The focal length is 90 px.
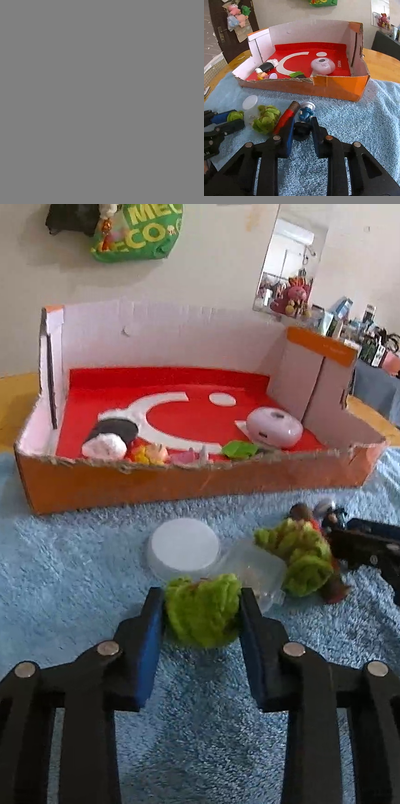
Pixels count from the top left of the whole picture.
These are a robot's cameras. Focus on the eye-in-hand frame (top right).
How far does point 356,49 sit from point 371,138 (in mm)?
173

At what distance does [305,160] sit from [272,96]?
0.123 meters

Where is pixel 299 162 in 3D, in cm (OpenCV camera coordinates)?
(-0.3, 7.7, 9.1)

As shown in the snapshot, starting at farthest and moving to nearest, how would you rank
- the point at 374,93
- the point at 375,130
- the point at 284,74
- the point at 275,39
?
the point at 275,39 → the point at 284,74 → the point at 374,93 → the point at 375,130

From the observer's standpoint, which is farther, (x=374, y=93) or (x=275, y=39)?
(x=275, y=39)

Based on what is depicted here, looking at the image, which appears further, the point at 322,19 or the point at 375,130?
the point at 322,19

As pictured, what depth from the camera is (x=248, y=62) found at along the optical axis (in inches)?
8.52

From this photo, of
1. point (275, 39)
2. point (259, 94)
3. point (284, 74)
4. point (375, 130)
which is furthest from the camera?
point (275, 39)

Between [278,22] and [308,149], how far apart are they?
1566mm

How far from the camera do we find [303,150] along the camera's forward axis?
0.101m

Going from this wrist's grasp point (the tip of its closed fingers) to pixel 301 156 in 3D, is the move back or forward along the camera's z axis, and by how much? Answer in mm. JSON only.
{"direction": "back", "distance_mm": 34}

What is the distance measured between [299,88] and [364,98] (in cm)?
11.1

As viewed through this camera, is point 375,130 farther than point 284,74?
No

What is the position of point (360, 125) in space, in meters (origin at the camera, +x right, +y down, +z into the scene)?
(0.081, 0.038, 0.107)

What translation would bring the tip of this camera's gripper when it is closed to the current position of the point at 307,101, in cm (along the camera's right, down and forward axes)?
(0.8, -2.9, 1.8)

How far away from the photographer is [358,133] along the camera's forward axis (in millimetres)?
101

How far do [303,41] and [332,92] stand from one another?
228 millimetres

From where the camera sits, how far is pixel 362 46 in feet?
0.391

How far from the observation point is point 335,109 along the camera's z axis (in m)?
0.130

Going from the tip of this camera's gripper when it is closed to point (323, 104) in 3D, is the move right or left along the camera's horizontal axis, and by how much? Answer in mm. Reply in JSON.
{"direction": "right", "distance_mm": 31}

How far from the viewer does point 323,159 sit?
90 mm

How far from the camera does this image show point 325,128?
0.094 meters

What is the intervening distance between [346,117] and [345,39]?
233mm

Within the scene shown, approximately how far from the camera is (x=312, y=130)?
0.330 ft

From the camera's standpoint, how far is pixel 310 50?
27.4 centimetres

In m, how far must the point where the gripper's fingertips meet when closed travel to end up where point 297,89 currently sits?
0.050

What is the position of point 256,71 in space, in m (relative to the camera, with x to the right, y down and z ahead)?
(-0.109, -0.062, 0.198)
